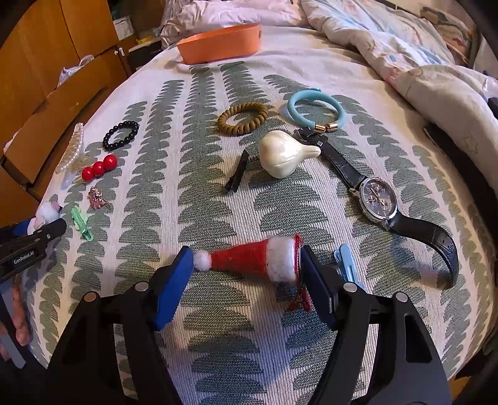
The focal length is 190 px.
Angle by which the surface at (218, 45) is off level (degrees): 80
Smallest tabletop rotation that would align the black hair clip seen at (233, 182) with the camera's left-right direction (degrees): 66
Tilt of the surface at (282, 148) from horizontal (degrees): 33
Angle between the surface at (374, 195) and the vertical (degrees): 84
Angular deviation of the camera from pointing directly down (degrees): 31
